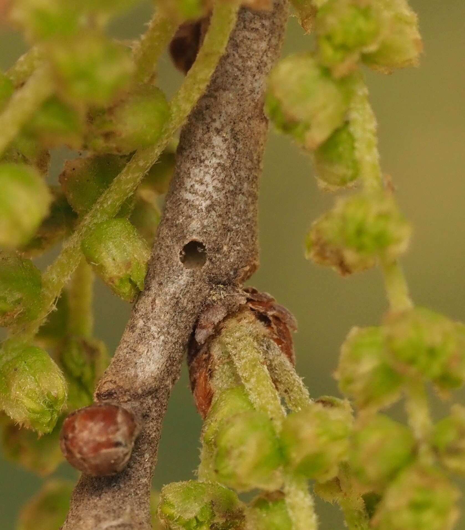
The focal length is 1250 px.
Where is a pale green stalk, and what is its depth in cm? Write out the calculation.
Pixel: (135, 164)
Edge pixels: (13, 344), (235, 5)
Apparent size = √((235 − 13)² + (344 − 5)²) = 405 px
Actual size ≈ 1.7 cm
Distance from the camera = focal length × actual size / apparent size = 1250 × 1.7 / 405 = 5.2 cm
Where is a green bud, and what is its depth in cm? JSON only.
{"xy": [358, 234], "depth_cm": 4.4}
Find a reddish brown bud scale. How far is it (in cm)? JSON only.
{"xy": [214, 327], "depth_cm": 5.3}
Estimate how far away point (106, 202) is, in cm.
5.2
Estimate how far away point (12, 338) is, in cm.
5.3
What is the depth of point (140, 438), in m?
0.051
